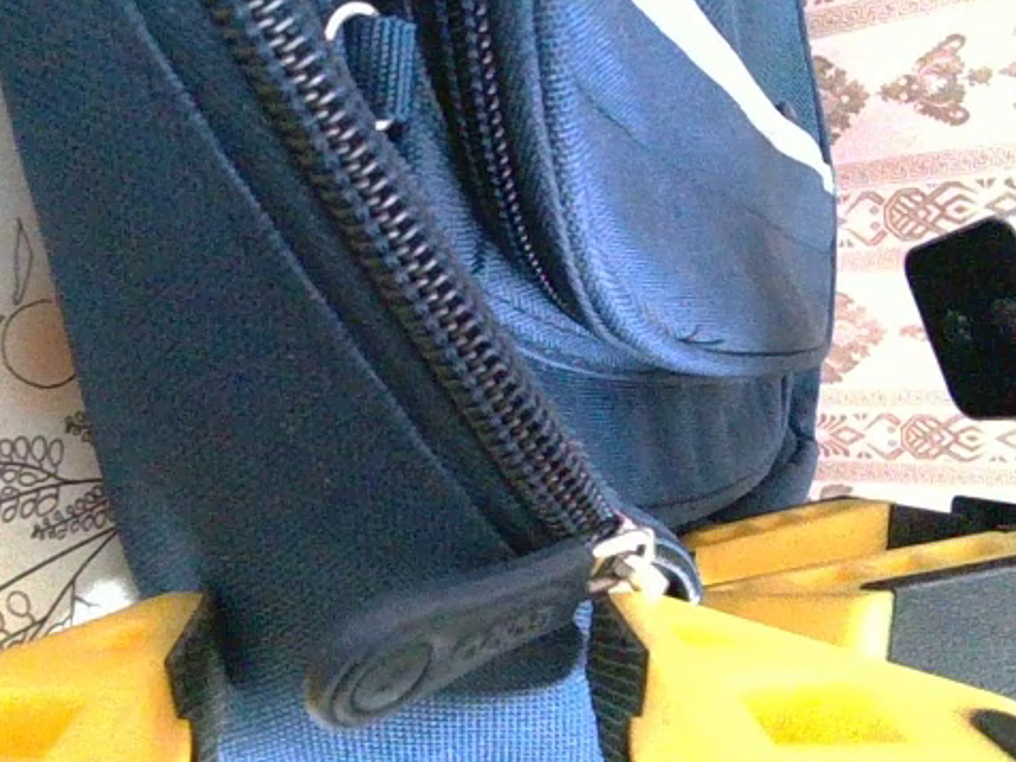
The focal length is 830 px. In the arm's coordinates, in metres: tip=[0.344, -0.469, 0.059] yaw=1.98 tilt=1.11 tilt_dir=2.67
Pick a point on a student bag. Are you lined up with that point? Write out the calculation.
Student bag: at (242, 304)
Spot straight below the gripper: (411, 630)
Offset right in the picture ≈ -0.030 m
Offset up in the picture ≈ 0.033 m
Picture right, in the arm's axes = (cos(yaw), sin(yaw)) = (cos(1.98), sin(1.98)) = (-0.398, 0.917)
Picture up, in the arm's axes = (-sin(yaw), cos(yaw)) = (-0.917, -0.398)
Move = offset right · picture right + offset up · picture up = -0.030 · (-0.398, 0.917) + 0.033 · (-0.917, -0.398) = (-0.018, -0.041) m
Goal = tip + move = (0.344, -0.469) + (-0.018, -0.041) = (0.326, -0.510) m
Length of the move = √((-0.018)² + (-0.041)²) = 0.045 m
Lined up (within 0.02 m)? 0.045 ≥ 0.02, so no
